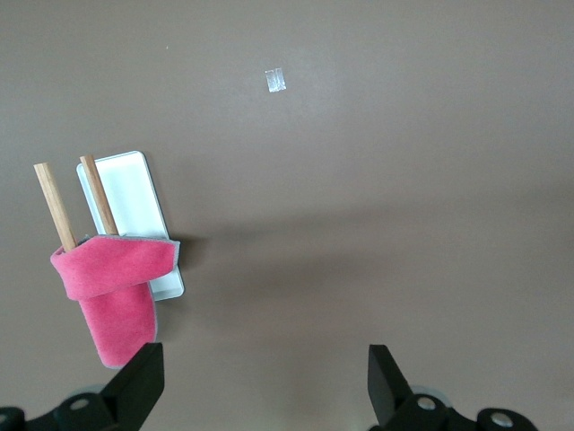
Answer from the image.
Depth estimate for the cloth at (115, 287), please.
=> Approx. 43.4 centimetres
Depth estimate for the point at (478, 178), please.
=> Approx. 52.3 centimetres
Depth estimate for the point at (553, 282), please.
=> Approx. 55.2 centimetres
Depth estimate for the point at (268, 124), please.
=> Approx. 51.5 centimetres
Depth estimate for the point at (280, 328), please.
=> Approx. 58.1 centimetres
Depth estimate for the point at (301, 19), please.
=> Approx. 48.5 centimetres
